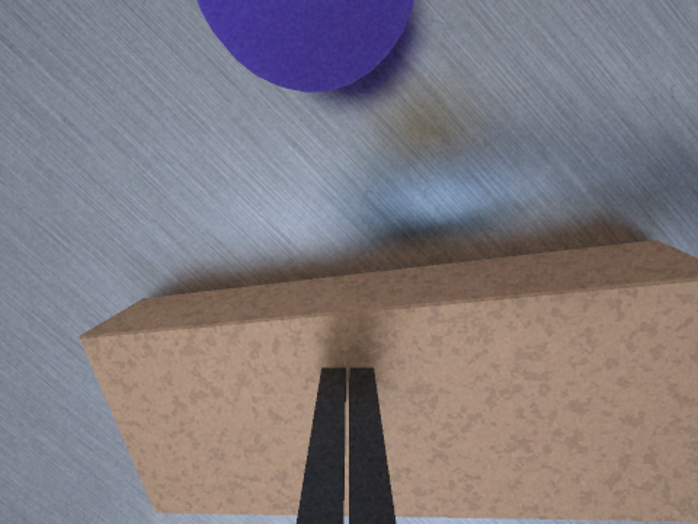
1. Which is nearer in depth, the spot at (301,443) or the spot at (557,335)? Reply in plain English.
It looks like the spot at (557,335) is nearer.
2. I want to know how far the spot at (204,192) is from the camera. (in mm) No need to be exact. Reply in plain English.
It's about 152mm away.
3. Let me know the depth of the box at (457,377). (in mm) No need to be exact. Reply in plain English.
Around 118mm.
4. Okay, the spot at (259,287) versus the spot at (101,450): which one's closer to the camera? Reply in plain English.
That's the spot at (259,287).
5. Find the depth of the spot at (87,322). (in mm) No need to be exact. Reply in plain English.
The depth is 184mm.
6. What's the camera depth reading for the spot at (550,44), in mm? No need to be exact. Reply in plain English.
I'd estimate 115mm.
